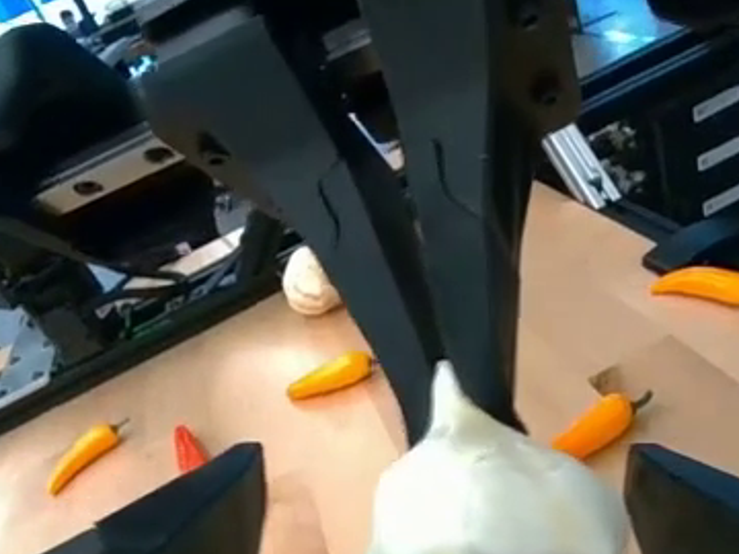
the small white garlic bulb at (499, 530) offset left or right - Right by 0.3 centimeters
